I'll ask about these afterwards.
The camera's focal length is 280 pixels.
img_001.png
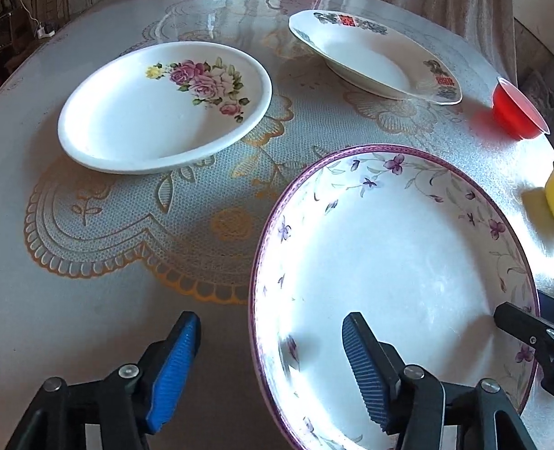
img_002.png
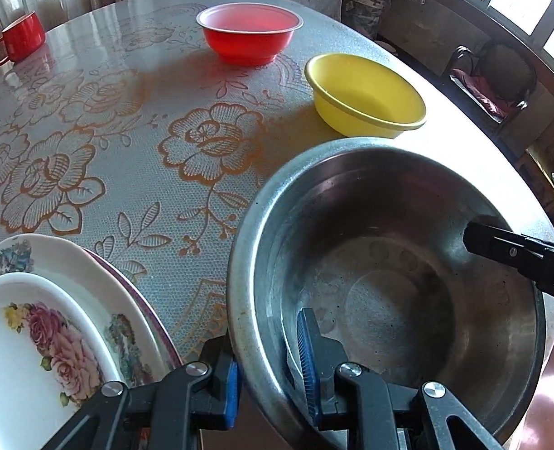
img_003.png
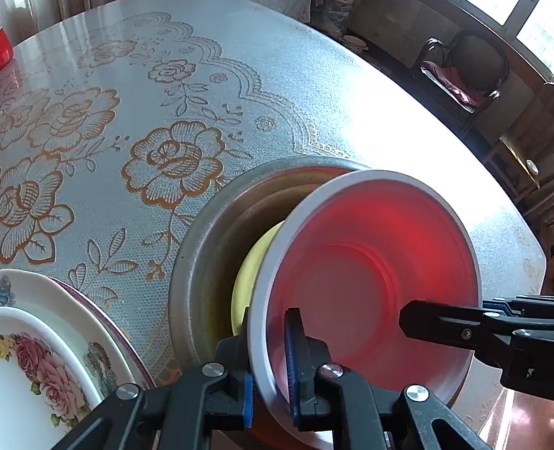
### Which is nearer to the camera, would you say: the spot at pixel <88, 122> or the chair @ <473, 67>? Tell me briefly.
That would be the spot at pixel <88, 122>.

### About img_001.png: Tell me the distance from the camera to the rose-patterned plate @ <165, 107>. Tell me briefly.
184 millimeters from the camera.

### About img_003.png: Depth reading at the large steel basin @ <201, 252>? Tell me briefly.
Roughly 126 millimeters.

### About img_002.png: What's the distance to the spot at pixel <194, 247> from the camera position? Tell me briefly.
168 millimeters.

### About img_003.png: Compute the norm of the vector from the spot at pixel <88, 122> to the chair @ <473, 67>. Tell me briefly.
They're about 2200 millimeters apart.

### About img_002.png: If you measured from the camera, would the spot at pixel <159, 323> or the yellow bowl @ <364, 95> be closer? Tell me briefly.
I'd say the spot at pixel <159, 323>.

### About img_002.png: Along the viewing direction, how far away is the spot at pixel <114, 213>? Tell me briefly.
That's 172 millimeters.

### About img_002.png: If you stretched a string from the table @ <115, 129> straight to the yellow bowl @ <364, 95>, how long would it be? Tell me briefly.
About 245 millimeters, straight-line.

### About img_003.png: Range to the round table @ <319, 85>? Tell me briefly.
It's about 301 millimeters away.

